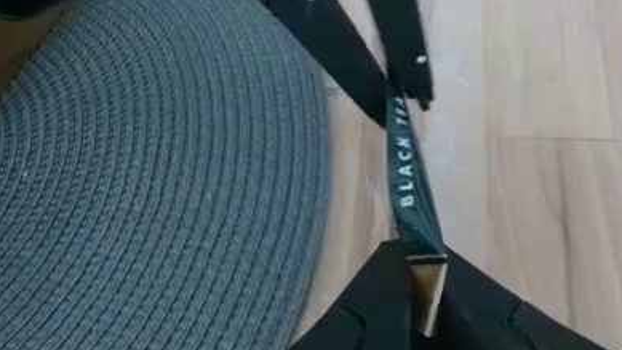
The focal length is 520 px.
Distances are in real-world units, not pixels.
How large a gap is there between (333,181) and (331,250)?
2.7cm

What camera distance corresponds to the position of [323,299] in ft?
0.583

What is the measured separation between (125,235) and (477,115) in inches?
5.64

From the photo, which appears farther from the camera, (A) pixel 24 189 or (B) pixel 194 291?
(A) pixel 24 189

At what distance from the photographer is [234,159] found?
0.208 meters

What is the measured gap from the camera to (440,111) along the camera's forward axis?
0.669 feet

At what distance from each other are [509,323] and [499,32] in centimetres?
18.0

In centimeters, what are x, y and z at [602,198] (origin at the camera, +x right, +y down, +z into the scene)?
(10.4, 0.9, 17.6)

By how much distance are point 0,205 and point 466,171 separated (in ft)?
0.606

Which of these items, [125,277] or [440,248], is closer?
[440,248]

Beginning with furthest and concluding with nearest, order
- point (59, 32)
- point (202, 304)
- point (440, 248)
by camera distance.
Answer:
1. point (59, 32)
2. point (202, 304)
3. point (440, 248)

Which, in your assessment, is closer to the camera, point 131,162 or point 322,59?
point 322,59

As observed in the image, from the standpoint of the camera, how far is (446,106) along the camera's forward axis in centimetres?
20.4

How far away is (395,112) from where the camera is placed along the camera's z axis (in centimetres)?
11.3

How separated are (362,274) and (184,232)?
126 mm

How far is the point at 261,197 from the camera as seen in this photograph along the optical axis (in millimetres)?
199

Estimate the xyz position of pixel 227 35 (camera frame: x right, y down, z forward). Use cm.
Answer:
(-3.8, -6.4, 24.0)

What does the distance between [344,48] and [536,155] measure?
0.109 meters

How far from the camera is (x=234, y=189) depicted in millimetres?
203

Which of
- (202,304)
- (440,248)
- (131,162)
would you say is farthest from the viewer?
(131,162)

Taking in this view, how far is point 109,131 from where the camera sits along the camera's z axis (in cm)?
22.5

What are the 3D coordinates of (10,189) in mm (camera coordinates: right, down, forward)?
(-121, 6, 221)

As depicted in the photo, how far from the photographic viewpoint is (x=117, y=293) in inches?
7.56
